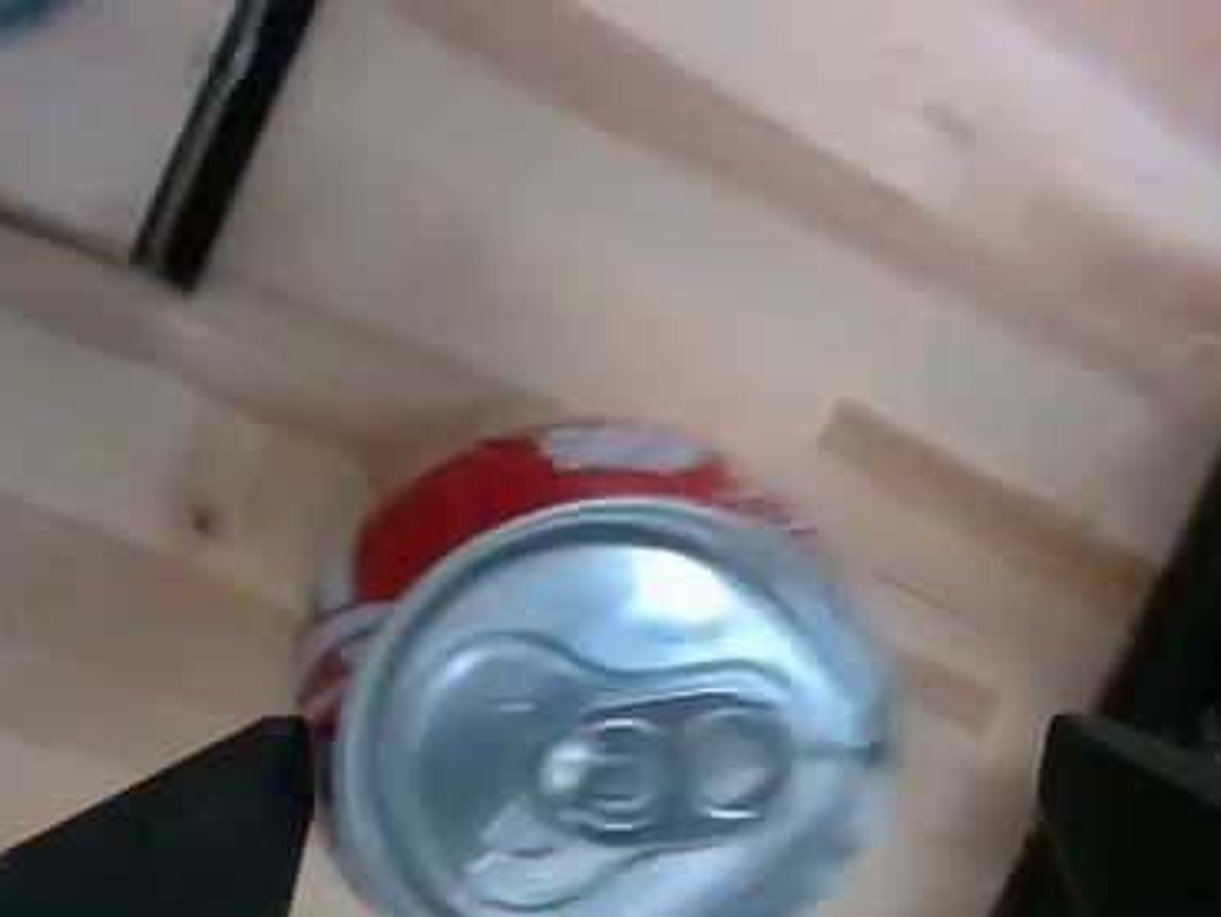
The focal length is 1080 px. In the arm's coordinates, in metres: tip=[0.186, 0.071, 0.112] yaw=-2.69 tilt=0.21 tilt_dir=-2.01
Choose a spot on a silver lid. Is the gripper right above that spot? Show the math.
Silver lid: pixel (610, 759)
Going straight down, the gripper lands at: (698, 775)
Gap right in the picture ≈ -0.009 m
Gap up in the picture ≈ 0.003 m
Picture right, in the arm's axes = (cos(yaw), sin(yaw)) = (cos(-2.69), sin(-2.69)) = (-0.900, -0.436)
Picture up, in the arm's axes = (-sin(yaw), cos(yaw)) = (0.436, -0.900)
Move = gap right · picture right + gap up · picture up = -0.009 · (-0.900, -0.436) + 0.003 · (0.436, -0.900) = (0.009, 0.001) m
New position = tip + move = (0.186, 0.071) + (0.009, 0.001) = (0.195, 0.072) m
Length of the move = √(0.009² + 0.001²) = 0.009 m
Lined up (within 0.02 m)? 0.009 < 0.02, so yes
